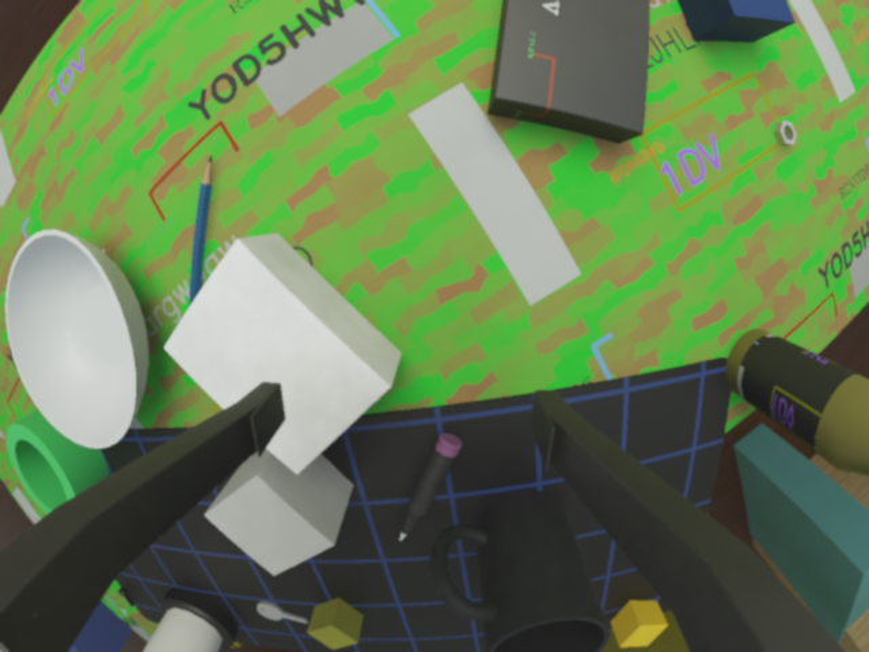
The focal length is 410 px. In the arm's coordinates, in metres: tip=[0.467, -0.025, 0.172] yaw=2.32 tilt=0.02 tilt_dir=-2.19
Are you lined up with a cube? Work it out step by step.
Cube: pixel (281, 510)
Spot straight below the gripper: (422, 319)
Offset right in the image: about -0.073 m
Offset up in the image: about -0.092 m
Image right, in the arm's axes = (cos(yaw), sin(yaw)) = (cos(2.32), sin(2.32)) = (-0.681, 0.732)
Image up, in the arm's axes = (-sin(yaw), cos(yaw)) = (-0.732, -0.681)
Move = offset right * image right + offset up * image up = -0.073 * (-0.681, 0.732) + (-0.092) * (-0.732, -0.681) = (0.117, 0.009) m
New position = tip + move = (0.467, -0.025) + (0.117, 0.009) = (0.584, -0.016) m
Distance to move = sqrt(0.117^2 + 0.009^2) = 0.117 m
Lined up (within 0.02 m)? 0.117 >= 0.02, so no
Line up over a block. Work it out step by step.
Block: pixel (735, 19)
Spot straight below the gripper: (422, 319)
Offset right in the image: about 0.174 m
Offset up in the image: about 0.190 m
Image right, in the arm's axes = (cos(yaw), sin(yaw)) = (cos(2.32), sin(2.32)) = (-0.681, 0.732)
Image up, in the arm's axes = (-sin(yaw), cos(yaw)) = (-0.732, -0.681)
Move = offset right * image right + offset up * image up = 0.174 * (-0.681, 0.732) + 0.190 * (-0.732, -0.681) = (-0.258, -0.002) m
New position = tip + move = (0.467, -0.025) + (-0.258, -0.002) = (0.209, -0.027) m
Distance to move = sqrt((-0.258)^2 + (-0.002)^2) = 0.258 m
Lined up to begin with (within 0.02 m)? 0.258 >= 0.02, so no
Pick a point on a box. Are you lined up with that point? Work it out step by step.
Box: pixel (284, 342)
Spot straight below the gripper: (422, 319)
Offset right in the image: about -0.062 m
Offset up in the image: about 0.001 m
Image right, in the arm's axes = (cos(yaw), sin(yaw)) = (cos(2.32), sin(2.32)) = (-0.681, 0.732)
Image up, in the arm's axes = (-sin(yaw), cos(yaw)) = (-0.732, -0.681)
Move = offset right * image right + offset up * image up = -0.062 * (-0.681, 0.732) + 0.001 * (-0.732, -0.681) = (0.041, -0.046) m
New position = tip + move = (0.467, -0.025) + (0.041, -0.046) = (0.508, -0.071) m
Distance to move = sqrt(0.041^2 + (-0.046)^2) = 0.062 m
Lined up (within 0.02 m)? 0.062 >= 0.02, so no
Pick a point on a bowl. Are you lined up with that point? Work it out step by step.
Bowl: pixel (76, 337)
Spot straight below the gripper: (422, 319)
Offset right in the image: about -0.273 m
Offset up in the image: about -0.017 m
Image right, in the arm's axes = (cos(yaw), sin(yaw)) = (cos(2.32), sin(2.32)) = (-0.681, 0.732)
Image up, in the arm's axes = (-sin(yaw), cos(yaw)) = (-0.732, -0.681)
Move = offset right * image right + offset up * image up = -0.273 * (-0.681, 0.732) + (-0.017) * (-0.732, -0.681) = (0.198, -0.188) m
New position = tip + move = (0.467, -0.025) + (0.198, -0.188) = (0.665, -0.213) m
Distance to move = sqrt(0.198^2 + (-0.188)^2) = 0.273 m
Lined up (within 0.02 m)? 0.273 >= 0.02, so no
